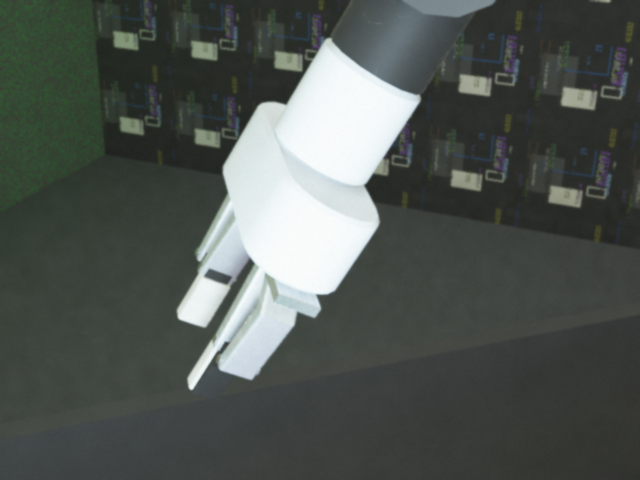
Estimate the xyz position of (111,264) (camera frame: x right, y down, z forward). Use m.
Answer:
(-0.687, 0.081, 3.142)

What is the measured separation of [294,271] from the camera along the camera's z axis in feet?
1.37

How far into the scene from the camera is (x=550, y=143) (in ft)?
10.81

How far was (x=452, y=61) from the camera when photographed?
130.52 inches

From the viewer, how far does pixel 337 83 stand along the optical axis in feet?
1.37

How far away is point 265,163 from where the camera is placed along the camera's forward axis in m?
0.44

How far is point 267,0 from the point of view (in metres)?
3.50

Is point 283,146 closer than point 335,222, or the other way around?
point 335,222

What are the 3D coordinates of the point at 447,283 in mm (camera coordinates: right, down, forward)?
(409, 140, 3063)

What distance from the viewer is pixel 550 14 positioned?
3124 mm

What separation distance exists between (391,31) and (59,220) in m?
3.20

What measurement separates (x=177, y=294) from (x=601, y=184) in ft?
4.89

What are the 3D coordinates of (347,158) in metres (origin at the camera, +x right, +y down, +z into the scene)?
(0.012, -0.037, 0.428)

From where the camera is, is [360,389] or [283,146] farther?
[360,389]

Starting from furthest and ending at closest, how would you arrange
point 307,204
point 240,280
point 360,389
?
point 240,280, point 360,389, point 307,204

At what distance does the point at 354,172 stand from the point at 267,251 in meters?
0.06

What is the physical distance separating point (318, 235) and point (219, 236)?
0.346 feet

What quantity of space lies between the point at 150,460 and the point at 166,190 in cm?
303.0

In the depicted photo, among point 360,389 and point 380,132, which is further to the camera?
point 360,389

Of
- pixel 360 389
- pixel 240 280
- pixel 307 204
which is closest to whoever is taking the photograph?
pixel 307 204

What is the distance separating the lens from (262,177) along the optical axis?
0.44m

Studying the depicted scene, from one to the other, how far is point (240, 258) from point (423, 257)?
2.75 meters

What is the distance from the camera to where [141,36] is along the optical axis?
376.8cm
